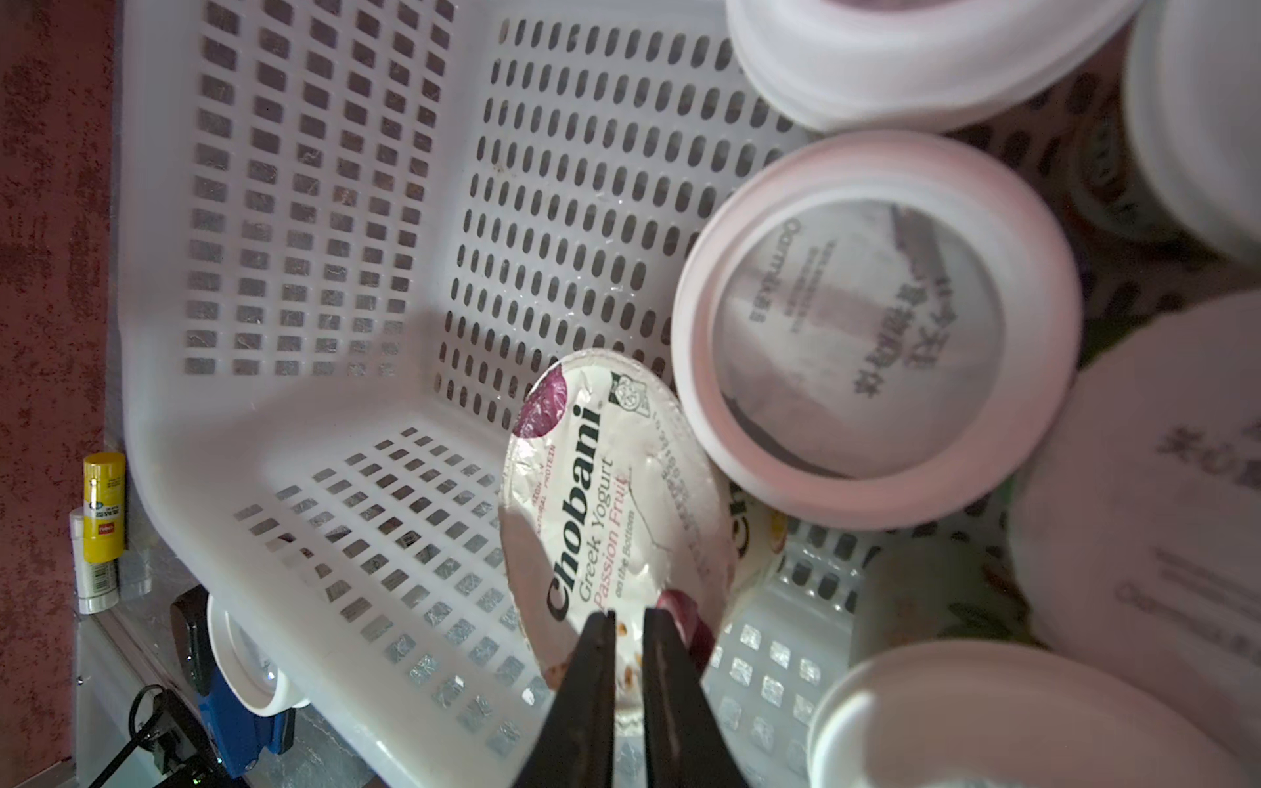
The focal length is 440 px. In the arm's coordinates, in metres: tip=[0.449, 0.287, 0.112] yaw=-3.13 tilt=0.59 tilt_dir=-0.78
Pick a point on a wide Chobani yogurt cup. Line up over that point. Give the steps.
Wide Chobani yogurt cup: at (624, 515)
Where the gripper would land: (652, 602)
Offset right in the picture ~ -0.011 m
Offset up in the picture ~ 0.017 m
Picture right, in the arm's axes = (cos(yaw), sin(yaw)) = (cos(-3.13), sin(-3.13)) = (-1.000, -0.012)
Picture up, in the arm's axes = (-sin(yaw), cos(yaw)) = (0.012, -1.000)
Move = offset right * picture right + offset up * picture up = -0.011 * (-1.000, -0.012) + 0.017 * (0.012, -1.000) = (0.011, -0.017) m
Goal = tip + move = (0.449, 0.287) + (0.011, -0.017) = (0.460, 0.270) m
Length of the move = sqrt(0.011**2 + (-0.017)**2) = 0.02025 m
Lined up already (within 0.02 m)? 0.02025 >= 0.02, so no
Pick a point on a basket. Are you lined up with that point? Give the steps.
Basket: at (422, 192)
Where the gripper would land: (652, 602)
Offset right in the picture ~ -0.141 m
Offset up in the picture ~ 0.130 m
Picture right, in the arm's axes = (cos(yaw), sin(yaw)) = (cos(-3.13), sin(-3.13)) = (-1.000, -0.012)
Picture up, in the arm's axes = (-sin(yaw), cos(yaw)) = (0.012, -1.000)
Move = offset right * picture right + offset up * picture up = -0.141 * (-1.000, -0.012) + 0.130 * (0.012, -1.000) = (0.143, -0.128) m
Goal = tip + move = (0.449, 0.287) + (0.143, -0.128) = (0.592, 0.159) m
Length of the move = sqrt(0.143**2 + (-0.128)**2) = 0.192 m
Lined up (within 0.02 m)? 0.192 >= 0.02, so no
